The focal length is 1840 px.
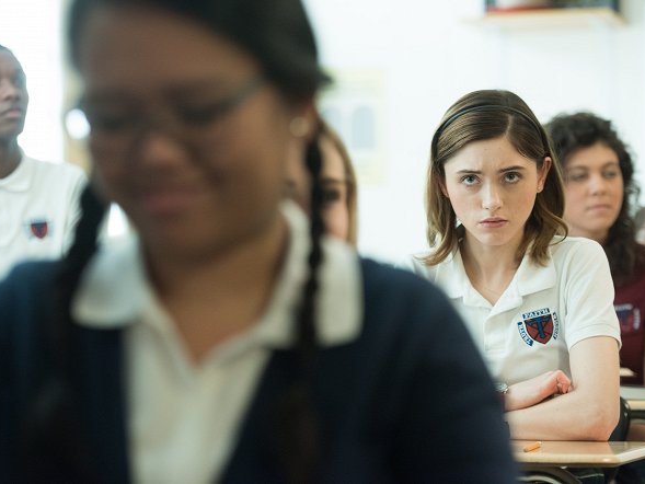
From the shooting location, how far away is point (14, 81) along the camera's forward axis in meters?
7.87

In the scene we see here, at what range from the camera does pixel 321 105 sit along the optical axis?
1621 mm

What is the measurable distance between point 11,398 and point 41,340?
0.19 feet

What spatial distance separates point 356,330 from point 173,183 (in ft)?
0.87

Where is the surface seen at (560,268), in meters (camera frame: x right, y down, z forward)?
(0.66, 0.07, 5.13)

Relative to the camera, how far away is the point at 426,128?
11322 mm

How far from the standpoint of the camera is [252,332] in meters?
1.58

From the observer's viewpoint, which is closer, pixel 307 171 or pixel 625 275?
pixel 307 171

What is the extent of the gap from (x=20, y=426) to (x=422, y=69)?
9.78m

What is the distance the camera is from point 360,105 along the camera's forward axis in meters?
11.4

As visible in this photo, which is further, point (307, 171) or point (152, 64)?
point (307, 171)

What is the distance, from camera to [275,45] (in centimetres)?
147

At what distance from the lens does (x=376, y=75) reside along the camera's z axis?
37.6 feet

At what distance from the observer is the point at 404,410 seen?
62.4 inches

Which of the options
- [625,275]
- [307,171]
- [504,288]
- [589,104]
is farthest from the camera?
[589,104]

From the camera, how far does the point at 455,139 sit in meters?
5.31

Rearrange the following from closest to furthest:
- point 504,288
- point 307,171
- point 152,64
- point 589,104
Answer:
point 152,64
point 307,171
point 504,288
point 589,104

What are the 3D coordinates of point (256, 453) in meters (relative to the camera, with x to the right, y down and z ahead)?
(-0.06, 0.18, 1.55)

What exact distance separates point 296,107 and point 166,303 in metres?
0.22

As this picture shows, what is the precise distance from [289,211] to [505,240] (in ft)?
11.6

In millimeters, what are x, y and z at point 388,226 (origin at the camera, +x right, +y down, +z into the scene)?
(413, -100, 11563)

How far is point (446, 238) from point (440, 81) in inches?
228

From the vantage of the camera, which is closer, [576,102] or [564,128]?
[564,128]
